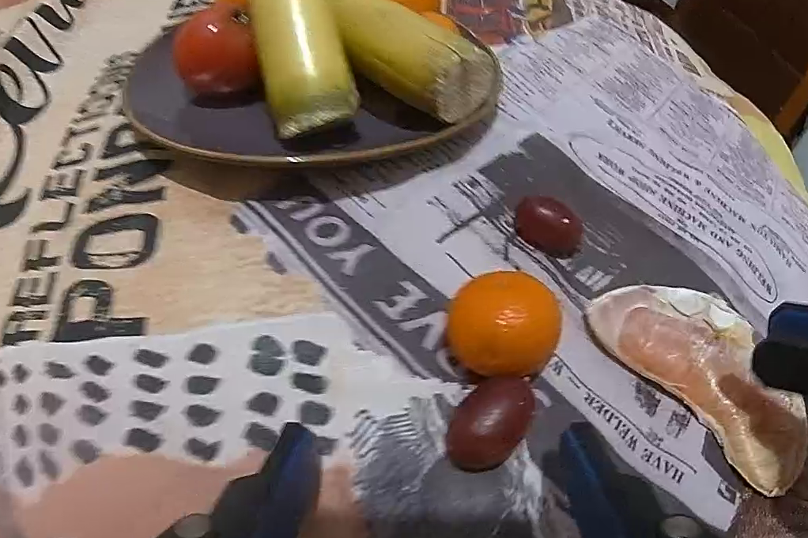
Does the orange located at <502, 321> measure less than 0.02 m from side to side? no
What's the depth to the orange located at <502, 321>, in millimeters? about 132 mm
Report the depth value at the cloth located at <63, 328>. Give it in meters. about 0.137 m
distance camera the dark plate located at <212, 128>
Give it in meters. about 0.186 m
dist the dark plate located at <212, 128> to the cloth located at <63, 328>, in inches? about 4.1 in
